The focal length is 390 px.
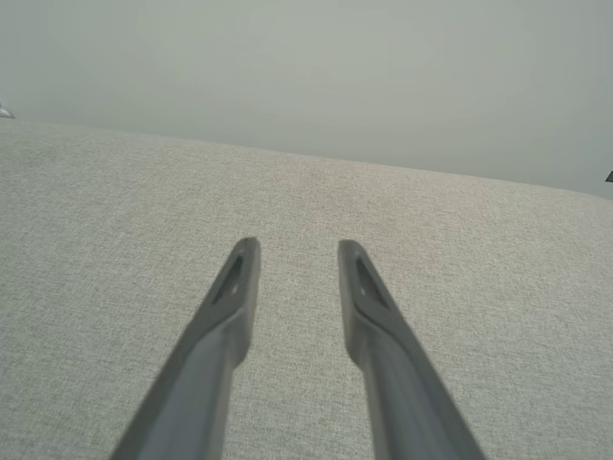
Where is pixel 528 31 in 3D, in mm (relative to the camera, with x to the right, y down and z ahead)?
(307, -274, 532)

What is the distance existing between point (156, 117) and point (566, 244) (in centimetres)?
65.6

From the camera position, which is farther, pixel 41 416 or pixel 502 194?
pixel 502 194

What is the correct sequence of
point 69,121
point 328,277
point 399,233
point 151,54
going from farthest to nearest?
1. point 69,121
2. point 151,54
3. point 399,233
4. point 328,277

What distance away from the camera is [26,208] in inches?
12.45

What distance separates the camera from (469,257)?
331mm

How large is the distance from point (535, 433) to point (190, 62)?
0.646 meters

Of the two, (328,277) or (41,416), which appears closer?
(41,416)

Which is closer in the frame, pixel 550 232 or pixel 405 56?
pixel 550 232

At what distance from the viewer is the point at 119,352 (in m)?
0.230

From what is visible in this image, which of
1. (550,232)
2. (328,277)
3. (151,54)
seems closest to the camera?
(328,277)

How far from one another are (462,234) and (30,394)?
341mm

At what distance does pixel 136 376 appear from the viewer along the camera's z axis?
0.723ft

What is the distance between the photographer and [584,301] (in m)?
0.309

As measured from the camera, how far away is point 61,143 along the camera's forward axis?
417 mm

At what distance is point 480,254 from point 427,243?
4.4 cm

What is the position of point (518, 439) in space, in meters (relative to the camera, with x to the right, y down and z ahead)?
(0.116, 0.115, 0.220)

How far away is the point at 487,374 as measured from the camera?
24.8 centimetres

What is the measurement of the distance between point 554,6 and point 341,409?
1.897 feet

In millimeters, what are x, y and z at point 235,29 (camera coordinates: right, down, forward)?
(-110, -310, 579)

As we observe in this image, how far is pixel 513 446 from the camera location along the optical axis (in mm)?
217

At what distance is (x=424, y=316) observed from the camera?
0.905ft

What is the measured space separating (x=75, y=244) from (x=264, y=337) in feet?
0.552
